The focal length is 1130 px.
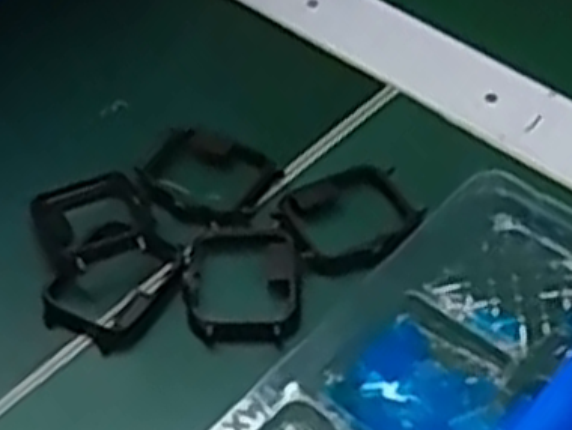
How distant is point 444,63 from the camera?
44.6cm

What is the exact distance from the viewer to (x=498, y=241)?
382mm

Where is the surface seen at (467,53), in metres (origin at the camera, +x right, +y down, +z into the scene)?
(0.071, -0.063, 0.452)

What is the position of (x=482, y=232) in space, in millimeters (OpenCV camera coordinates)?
(66, 6, 384)

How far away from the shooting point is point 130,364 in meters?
0.357

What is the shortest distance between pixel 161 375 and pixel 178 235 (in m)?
0.053

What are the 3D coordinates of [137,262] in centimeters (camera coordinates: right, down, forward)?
(-5.0, 1.6, 37.6)

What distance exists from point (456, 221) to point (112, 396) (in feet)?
0.424

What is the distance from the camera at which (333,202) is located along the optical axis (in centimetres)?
39.8

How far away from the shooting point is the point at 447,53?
0.450 meters

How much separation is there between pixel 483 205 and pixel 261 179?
0.078m

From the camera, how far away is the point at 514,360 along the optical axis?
34.7 centimetres

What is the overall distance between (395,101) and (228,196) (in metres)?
0.080

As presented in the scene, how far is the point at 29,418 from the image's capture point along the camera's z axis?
0.346m

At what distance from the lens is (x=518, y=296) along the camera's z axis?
14.53 inches

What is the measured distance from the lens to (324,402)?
0.340 m

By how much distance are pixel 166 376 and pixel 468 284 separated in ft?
0.336
